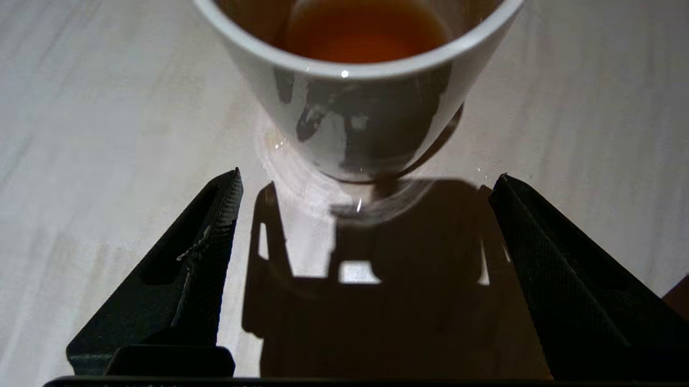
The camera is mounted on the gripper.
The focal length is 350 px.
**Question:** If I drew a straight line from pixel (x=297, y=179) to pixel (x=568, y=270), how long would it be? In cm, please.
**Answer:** 11.7 cm

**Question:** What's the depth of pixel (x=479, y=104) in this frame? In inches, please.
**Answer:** 6.5 in

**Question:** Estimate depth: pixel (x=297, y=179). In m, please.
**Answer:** 0.165 m

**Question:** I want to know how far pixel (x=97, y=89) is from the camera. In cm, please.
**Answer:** 18.0 cm

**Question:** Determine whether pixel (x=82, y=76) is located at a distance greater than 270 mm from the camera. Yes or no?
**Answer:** No

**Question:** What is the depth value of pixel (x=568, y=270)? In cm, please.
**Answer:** 7.7 cm

